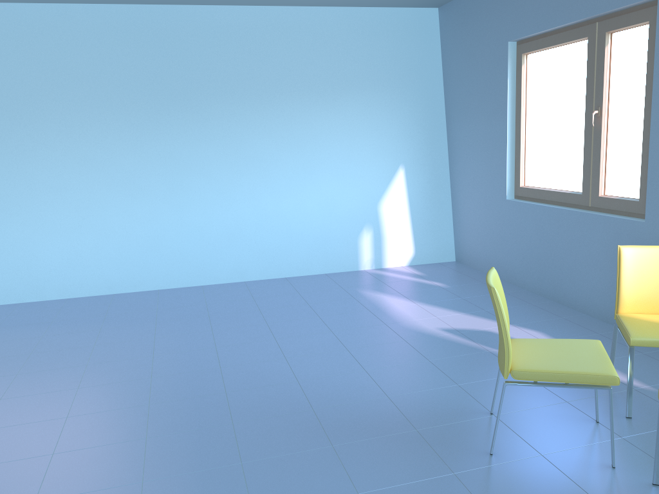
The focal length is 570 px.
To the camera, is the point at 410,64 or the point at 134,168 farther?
the point at 410,64

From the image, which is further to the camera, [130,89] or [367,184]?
[367,184]

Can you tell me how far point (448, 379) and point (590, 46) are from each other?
2.42 metres

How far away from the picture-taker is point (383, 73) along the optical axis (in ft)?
18.1

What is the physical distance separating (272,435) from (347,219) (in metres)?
3.17

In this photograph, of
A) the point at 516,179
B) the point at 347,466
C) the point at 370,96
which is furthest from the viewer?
the point at 370,96

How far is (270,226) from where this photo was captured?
534 cm

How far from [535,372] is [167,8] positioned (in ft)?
14.4

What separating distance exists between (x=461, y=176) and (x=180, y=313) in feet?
9.56

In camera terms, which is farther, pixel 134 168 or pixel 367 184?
pixel 367 184

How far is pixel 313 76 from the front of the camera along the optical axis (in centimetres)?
535

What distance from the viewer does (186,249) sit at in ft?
17.1

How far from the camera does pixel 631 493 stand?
80.2 inches

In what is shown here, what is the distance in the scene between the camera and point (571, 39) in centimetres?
394

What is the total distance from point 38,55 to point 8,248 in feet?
5.40

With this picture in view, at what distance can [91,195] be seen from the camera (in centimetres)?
495

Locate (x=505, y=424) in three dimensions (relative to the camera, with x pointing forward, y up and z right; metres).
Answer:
(2.55, -0.79, 0.79)

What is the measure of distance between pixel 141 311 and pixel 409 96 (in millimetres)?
3207

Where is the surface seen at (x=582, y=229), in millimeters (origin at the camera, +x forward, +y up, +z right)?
(3926, 122, 1742)

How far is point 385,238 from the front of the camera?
18.4 feet

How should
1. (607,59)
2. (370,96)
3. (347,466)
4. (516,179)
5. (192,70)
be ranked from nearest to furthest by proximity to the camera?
(347,466) < (607,59) < (516,179) < (192,70) < (370,96)

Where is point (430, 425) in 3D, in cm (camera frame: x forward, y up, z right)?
(257, -80, 45)

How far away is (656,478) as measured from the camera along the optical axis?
6.77 ft
